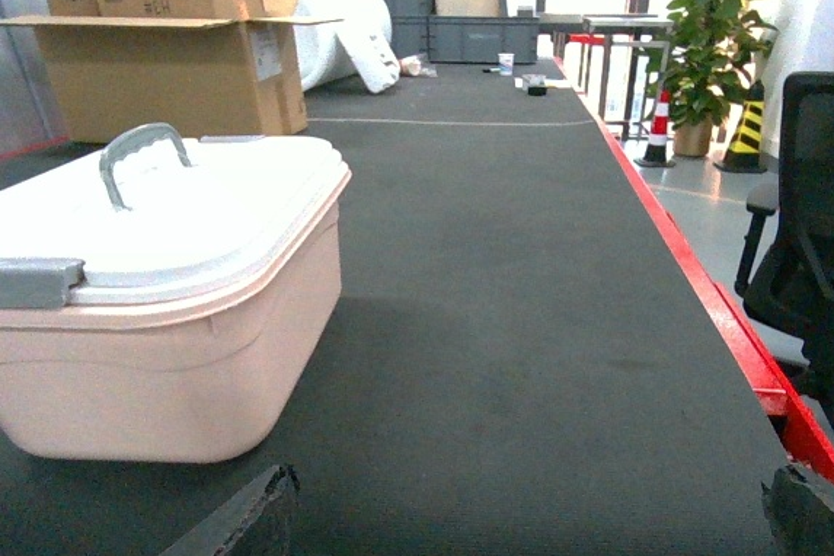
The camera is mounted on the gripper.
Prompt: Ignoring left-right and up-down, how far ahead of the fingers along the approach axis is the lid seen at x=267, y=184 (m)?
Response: 0.383 m

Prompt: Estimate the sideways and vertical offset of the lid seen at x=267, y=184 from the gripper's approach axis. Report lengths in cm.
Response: 17.6 cm left / 4.6 cm down

